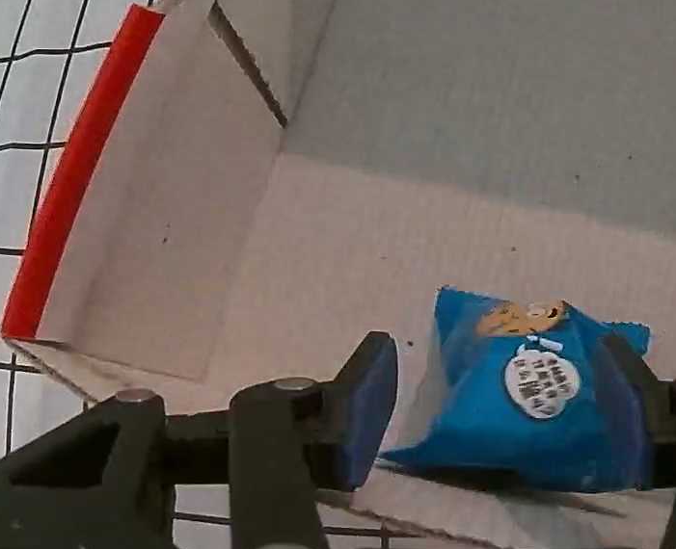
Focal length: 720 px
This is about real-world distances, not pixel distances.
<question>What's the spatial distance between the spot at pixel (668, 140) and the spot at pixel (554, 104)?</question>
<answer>4.3 cm</answer>
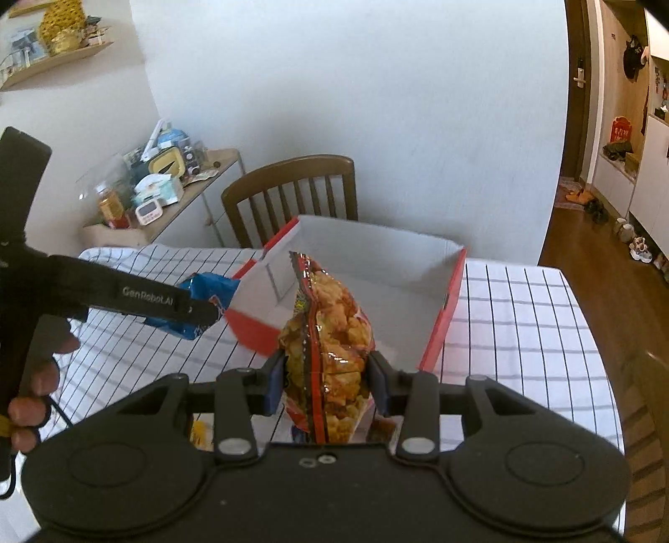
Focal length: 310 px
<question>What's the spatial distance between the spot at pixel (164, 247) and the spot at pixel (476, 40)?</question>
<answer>111.7 cm</answer>
